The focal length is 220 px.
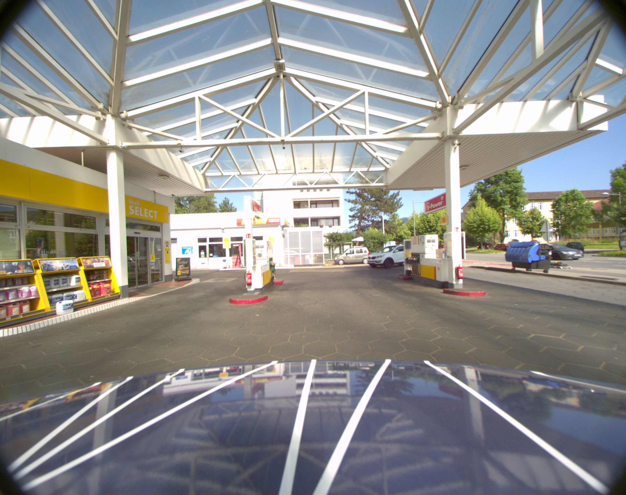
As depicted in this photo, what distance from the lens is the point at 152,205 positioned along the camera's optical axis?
9712 mm

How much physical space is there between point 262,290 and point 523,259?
1207 centimetres

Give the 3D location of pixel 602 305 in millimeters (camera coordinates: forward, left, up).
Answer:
(5627, -7373, -1412)

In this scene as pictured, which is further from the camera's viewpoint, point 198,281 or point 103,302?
point 198,281

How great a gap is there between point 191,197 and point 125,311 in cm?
837

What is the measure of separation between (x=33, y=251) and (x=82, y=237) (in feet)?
4.12

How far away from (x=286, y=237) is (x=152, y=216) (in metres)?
11.1

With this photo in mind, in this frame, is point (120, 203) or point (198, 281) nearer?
point (120, 203)

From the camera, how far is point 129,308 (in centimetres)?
696

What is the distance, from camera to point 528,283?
28.5 feet

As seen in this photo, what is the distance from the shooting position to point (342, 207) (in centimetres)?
3112

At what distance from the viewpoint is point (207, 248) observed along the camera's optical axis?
19234 millimetres

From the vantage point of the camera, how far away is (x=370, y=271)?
1541cm

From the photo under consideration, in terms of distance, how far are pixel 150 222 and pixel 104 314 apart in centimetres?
444

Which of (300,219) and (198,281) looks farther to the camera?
(300,219)

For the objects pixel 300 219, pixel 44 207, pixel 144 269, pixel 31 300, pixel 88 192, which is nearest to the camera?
pixel 31 300

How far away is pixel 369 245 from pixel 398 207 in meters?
10.8

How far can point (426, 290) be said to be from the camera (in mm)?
8160

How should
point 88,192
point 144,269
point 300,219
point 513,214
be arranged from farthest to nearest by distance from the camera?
point 513,214 → point 300,219 → point 144,269 → point 88,192

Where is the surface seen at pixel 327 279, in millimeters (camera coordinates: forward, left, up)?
(12147, -734, -1636)

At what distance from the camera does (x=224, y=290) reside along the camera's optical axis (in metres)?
9.72

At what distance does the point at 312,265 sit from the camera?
64.6 feet

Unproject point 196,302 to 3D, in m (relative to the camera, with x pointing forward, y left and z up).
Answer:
(7.42, 3.96, -1.78)
